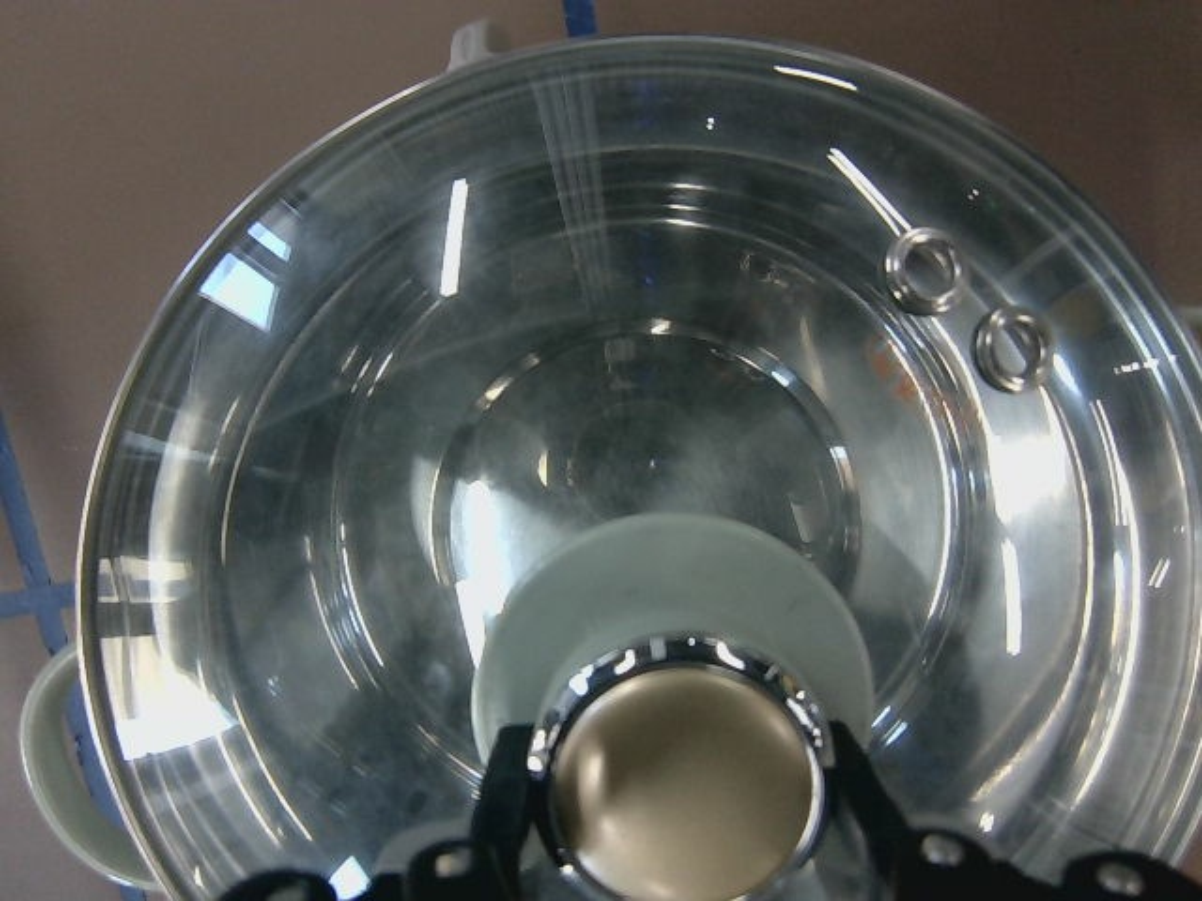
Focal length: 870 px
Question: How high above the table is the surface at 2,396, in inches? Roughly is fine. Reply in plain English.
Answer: It's 0 in up.

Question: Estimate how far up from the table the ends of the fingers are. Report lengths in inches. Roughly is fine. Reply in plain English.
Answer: The drop is 6 in.

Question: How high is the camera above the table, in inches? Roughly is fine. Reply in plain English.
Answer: The camera is at 12 in.

